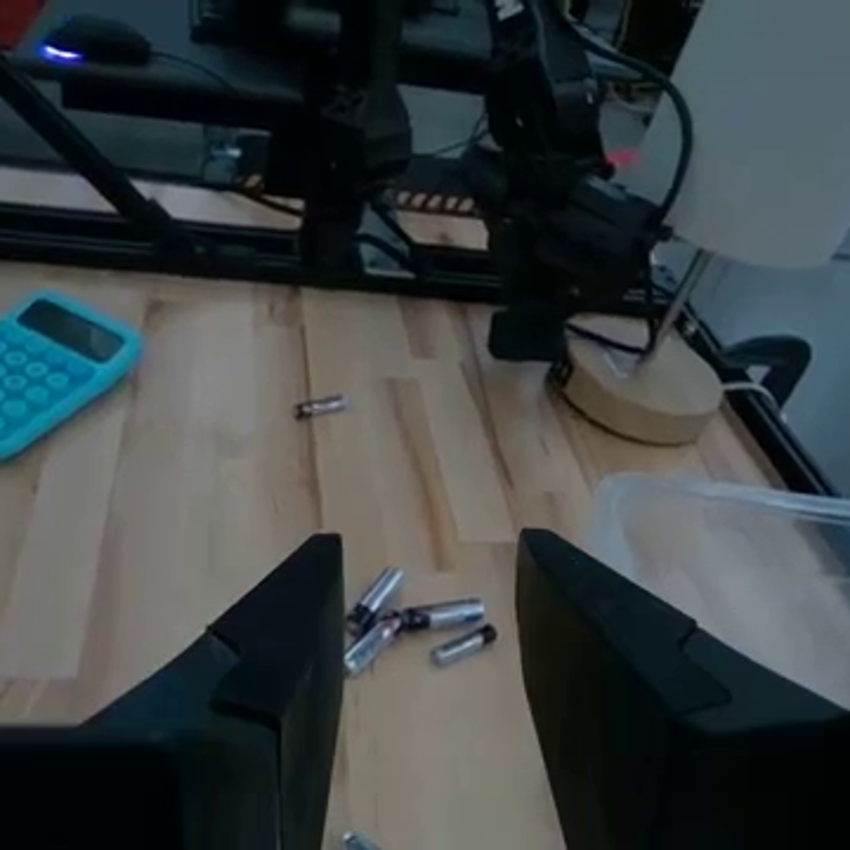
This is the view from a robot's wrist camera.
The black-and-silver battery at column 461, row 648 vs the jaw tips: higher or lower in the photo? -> Lower
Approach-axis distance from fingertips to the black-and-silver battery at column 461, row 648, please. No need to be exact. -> ~28 cm
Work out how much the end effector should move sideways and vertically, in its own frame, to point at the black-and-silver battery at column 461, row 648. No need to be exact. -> Right by 6 cm; down by 22 cm
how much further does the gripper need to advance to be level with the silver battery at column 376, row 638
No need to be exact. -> ~27 cm
